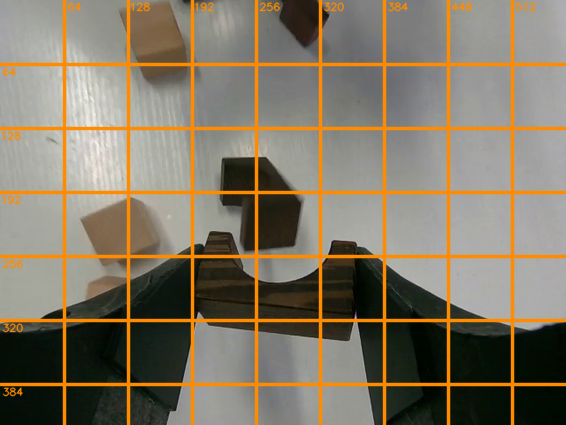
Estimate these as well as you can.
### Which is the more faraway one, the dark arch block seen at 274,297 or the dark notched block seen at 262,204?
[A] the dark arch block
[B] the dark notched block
[B] the dark notched block

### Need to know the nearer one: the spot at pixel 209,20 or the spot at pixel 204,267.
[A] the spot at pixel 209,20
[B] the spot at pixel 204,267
[B] the spot at pixel 204,267

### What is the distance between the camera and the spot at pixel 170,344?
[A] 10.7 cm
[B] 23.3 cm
[A] 10.7 cm

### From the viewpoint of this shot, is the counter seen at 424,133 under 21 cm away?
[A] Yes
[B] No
[B] No

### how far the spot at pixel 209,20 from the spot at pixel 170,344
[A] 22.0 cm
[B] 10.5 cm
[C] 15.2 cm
[A] 22.0 cm

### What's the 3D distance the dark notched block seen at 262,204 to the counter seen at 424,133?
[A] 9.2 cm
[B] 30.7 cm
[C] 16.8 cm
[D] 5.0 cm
[C] 16.8 cm

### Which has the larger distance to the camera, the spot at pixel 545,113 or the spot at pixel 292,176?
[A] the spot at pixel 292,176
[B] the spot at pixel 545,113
[B] the spot at pixel 545,113

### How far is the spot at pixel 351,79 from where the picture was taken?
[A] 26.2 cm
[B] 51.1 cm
[A] 26.2 cm

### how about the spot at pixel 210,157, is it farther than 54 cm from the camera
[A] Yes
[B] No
[B] No

